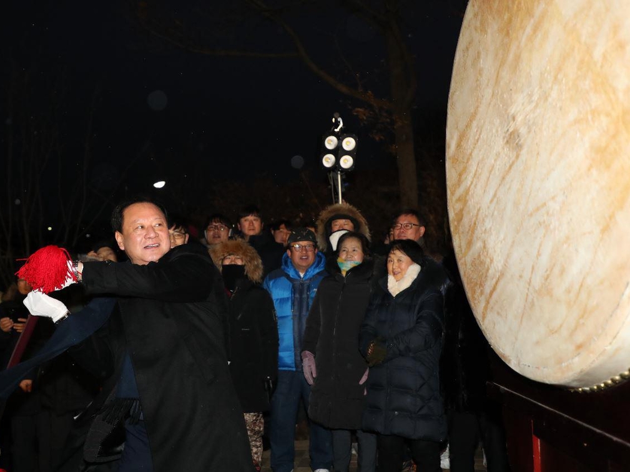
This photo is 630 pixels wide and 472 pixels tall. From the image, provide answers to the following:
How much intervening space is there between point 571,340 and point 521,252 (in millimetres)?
359

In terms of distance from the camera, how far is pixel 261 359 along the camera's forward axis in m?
5.53

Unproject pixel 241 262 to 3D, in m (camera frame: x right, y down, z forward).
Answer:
(-0.61, 0.22, 5.84)

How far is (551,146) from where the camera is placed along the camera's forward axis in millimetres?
1600

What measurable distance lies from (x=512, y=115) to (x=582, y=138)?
43 cm

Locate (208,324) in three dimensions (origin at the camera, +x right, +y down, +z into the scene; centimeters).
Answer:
(-44, 37, 292)

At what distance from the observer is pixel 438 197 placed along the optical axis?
634 inches

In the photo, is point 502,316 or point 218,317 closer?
point 502,316

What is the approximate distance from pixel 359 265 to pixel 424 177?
57.9 ft

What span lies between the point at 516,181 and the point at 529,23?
40 centimetres

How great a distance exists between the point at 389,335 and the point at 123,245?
7.32 ft

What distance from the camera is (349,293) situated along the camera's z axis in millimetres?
5371

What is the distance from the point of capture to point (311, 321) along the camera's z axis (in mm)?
5617

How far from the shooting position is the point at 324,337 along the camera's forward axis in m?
5.38

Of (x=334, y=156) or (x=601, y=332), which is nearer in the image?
(x=601, y=332)

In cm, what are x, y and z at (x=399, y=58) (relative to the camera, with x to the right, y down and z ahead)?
(138, -292, 1153)

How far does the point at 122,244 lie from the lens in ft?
10.2

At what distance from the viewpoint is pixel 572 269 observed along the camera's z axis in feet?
4.74

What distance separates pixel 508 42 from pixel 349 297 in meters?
3.60

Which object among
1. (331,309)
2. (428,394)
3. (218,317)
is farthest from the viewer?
(331,309)

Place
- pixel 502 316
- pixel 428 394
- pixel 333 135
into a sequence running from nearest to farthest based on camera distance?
pixel 502 316, pixel 428 394, pixel 333 135

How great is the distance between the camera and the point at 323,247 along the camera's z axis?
663cm

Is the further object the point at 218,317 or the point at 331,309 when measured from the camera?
the point at 331,309
